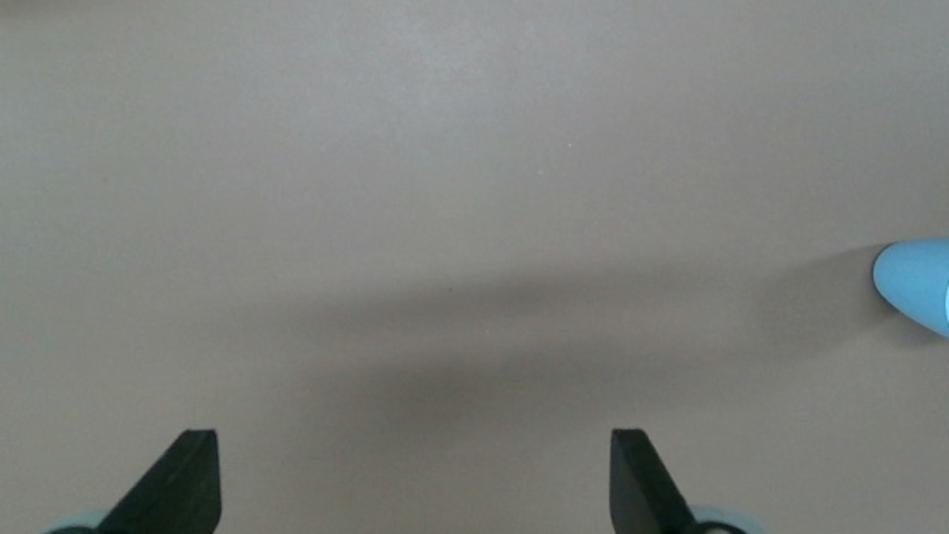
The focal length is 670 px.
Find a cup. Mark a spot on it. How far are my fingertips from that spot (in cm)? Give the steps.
Where the fingertips would meet: pixel (416, 444), depth ≈ 16.4 cm
Cup: pixel (942, 296), depth ≈ 46.2 cm
Ahead = object depth - fingertip depth = 46.2 - 16.4 = 29.8 cm
Right of the fingertips ≈ 35.0 cm
Down from the fingertips ≈ 1.0 cm
Straight-line distance = √(ahead² + right² + down²) = √(29.8² + 35.0² + 1.0²) = 46.0 cm
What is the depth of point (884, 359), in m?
0.567
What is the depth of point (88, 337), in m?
0.564
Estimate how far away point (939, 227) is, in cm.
55.2
